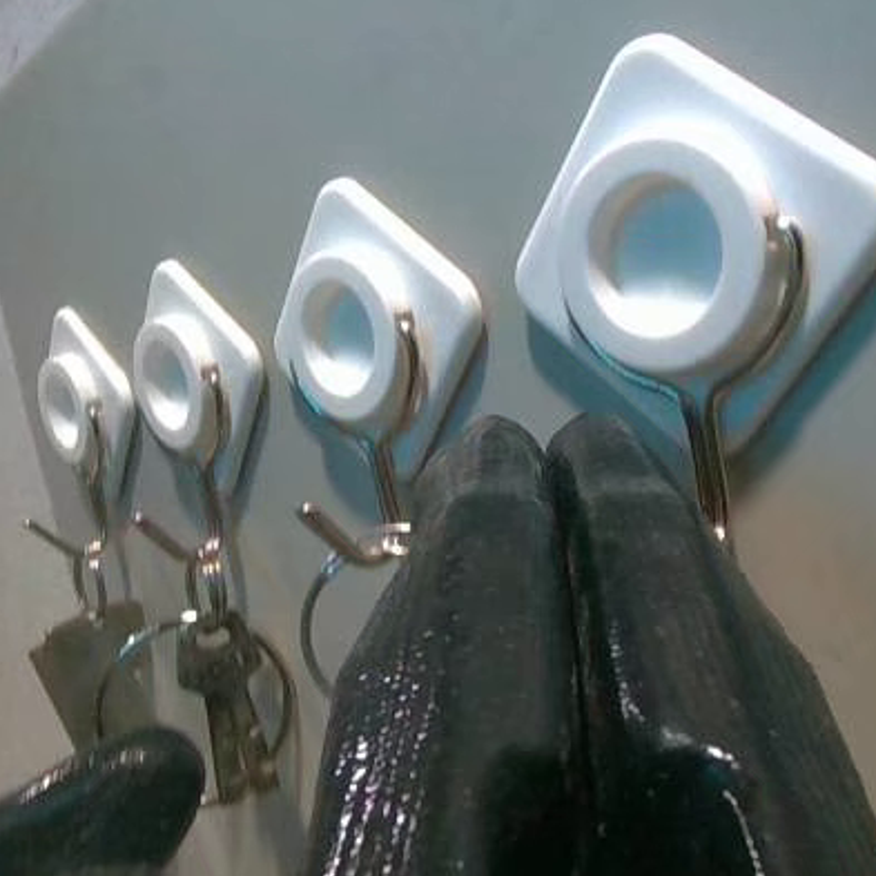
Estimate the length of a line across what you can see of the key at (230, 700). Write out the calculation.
Actual size ≈ 4.1 cm
Edges: (202, 619), (261, 790)
Size in the image = √((261 - 202)² + (790 - 619)²) = 181 px
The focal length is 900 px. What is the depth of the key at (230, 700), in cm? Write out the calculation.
Depth = focal length · actual size / size in the image = 900 · 4.1 / 181 = 20.4 cm
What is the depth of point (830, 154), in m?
0.096
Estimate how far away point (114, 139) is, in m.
0.214
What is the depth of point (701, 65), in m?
0.103
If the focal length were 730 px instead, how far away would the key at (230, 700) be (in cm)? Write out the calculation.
Depth = focal length · actual size / size in the image = 730 · 4.1 / 181 = 16.5 cm
